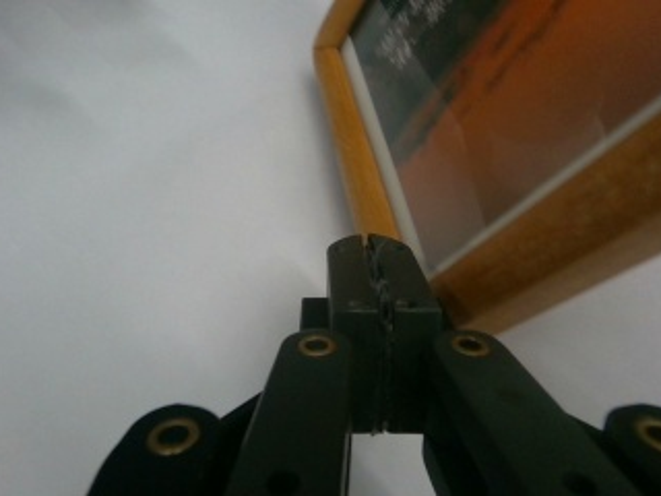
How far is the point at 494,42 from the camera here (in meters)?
0.10

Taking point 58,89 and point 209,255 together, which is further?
point 58,89

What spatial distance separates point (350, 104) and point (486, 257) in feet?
0.27

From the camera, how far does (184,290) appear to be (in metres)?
0.13

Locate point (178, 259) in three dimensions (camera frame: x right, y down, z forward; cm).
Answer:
(-4.7, 0.4, 13.9)

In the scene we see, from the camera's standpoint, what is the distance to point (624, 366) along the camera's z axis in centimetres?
12.3

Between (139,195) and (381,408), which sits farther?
(139,195)

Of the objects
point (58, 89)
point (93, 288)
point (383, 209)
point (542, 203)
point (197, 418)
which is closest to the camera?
point (197, 418)

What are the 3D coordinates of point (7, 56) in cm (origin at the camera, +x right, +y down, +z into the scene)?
(-12.9, -7.6, 17.7)

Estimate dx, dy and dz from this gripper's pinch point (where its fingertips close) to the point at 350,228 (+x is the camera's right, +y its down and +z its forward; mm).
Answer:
(-2, -13, 34)

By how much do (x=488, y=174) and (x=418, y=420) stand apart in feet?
0.18

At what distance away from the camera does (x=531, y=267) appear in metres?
0.08

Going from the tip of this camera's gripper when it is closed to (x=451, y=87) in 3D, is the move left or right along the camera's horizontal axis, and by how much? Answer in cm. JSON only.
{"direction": "right", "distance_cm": 2.2}

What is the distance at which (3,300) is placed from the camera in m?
0.13

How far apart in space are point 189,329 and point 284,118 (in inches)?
3.33

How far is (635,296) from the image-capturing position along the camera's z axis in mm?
134

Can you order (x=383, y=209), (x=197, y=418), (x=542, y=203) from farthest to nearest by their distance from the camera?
(x=383, y=209), (x=542, y=203), (x=197, y=418)

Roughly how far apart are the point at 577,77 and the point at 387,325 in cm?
5.8

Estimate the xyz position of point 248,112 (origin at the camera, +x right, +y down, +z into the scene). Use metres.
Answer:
(-0.031, -0.051, 0.168)

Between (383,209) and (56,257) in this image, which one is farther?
(56,257)

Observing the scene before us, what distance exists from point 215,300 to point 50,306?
4.8 cm

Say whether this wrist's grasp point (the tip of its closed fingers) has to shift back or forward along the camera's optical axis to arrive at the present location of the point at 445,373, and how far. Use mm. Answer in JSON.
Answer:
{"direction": "back", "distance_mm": 48}

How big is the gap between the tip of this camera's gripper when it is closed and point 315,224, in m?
0.04

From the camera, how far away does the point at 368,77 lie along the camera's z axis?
136 mm

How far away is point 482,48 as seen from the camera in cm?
10.3

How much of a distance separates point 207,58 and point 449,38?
0.353ft

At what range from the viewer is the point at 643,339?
0.417 ft
